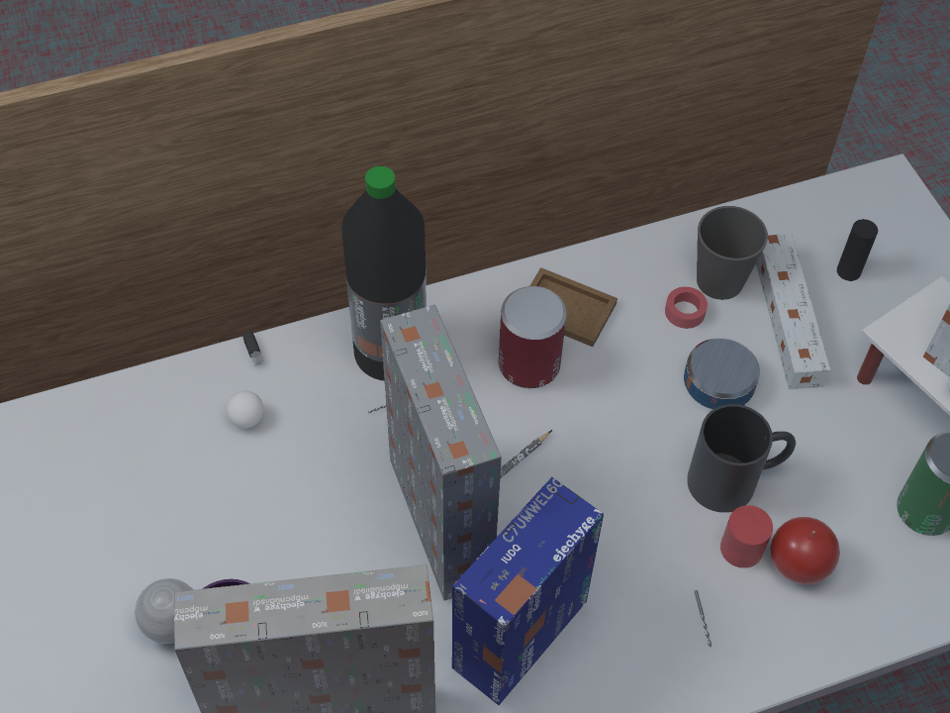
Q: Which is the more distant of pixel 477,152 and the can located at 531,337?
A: pixel 477,152
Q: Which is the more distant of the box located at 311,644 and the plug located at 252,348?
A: plug
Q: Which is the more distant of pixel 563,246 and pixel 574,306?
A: pixel 563,246
